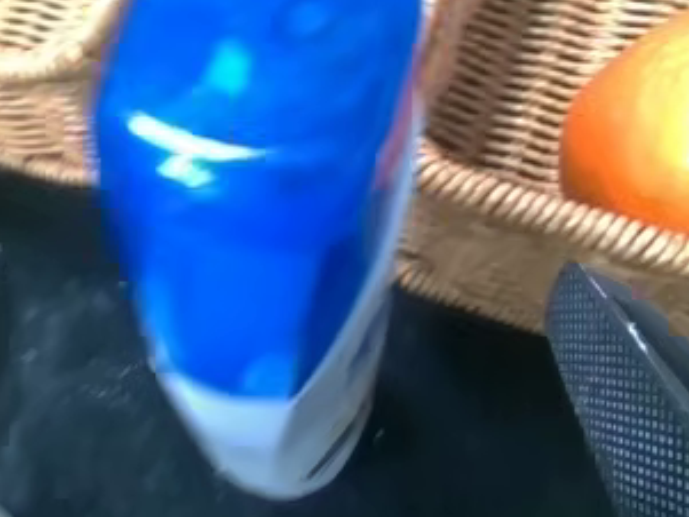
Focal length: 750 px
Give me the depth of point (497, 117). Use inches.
10.2 in
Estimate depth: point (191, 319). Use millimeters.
88 mm
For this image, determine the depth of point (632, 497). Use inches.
4.2 in
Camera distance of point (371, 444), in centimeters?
22.1 cm
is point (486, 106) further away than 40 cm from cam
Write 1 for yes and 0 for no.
0
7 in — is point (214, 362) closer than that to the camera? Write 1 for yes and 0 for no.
1
